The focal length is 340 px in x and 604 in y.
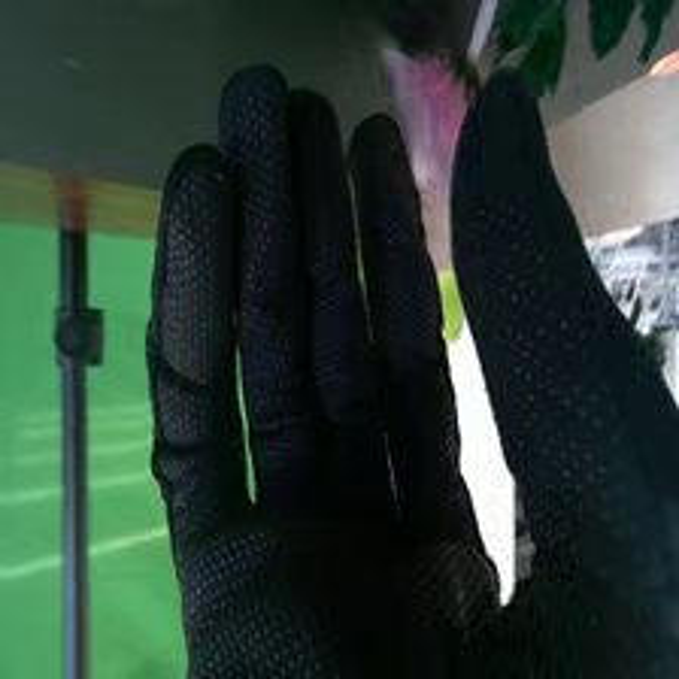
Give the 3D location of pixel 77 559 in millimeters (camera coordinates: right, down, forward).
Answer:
(-249, 117, 318)

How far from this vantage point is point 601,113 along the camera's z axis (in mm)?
160

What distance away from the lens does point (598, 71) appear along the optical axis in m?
0.133

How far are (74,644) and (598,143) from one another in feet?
1.532

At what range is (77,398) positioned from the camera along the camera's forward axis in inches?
12.53

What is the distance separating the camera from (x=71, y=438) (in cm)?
31.6

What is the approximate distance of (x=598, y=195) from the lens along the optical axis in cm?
24.2

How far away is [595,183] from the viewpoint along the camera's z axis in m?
0.224

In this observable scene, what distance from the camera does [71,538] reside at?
1.035 feet

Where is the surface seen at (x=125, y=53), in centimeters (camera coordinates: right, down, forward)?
(-7.9, -5.8, 12.4)

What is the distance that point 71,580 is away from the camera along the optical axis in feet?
1.038

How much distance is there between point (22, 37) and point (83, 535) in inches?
11.63

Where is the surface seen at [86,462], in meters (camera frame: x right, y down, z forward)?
(-0.246, 0.068, 0.326)

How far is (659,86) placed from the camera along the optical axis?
146 mm
